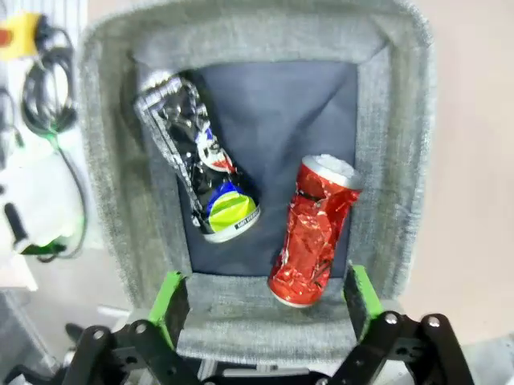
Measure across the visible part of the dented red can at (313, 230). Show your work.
True size ≈ 4.3 cm
Edge pixels: (287, 224), (340, 238)
Size in pixels = sqrt((340 - 287)^2 + (238 - 224)^2) = 55 px
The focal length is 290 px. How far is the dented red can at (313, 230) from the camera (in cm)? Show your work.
Distance = focal length * true size / size in pixels = 290 * 4.3 / 55 = 22.7 cm
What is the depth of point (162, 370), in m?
0.075
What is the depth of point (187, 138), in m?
0.218
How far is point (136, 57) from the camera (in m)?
0.210
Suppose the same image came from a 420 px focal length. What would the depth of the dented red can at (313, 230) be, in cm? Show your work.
Distance = focal length * true size / size in pixels = 420 * 4.3 / 55 = 32.8 cm
